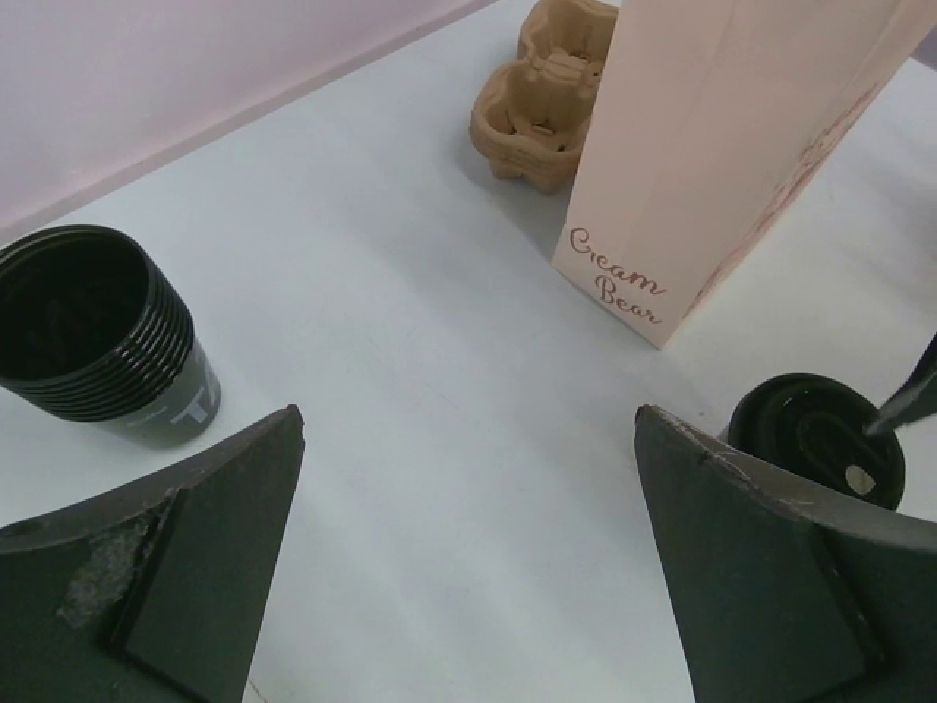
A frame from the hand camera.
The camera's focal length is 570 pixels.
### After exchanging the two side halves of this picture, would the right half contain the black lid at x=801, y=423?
No.

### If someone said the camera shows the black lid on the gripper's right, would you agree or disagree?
Agree.

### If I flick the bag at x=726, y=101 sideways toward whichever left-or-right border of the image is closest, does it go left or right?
Right.

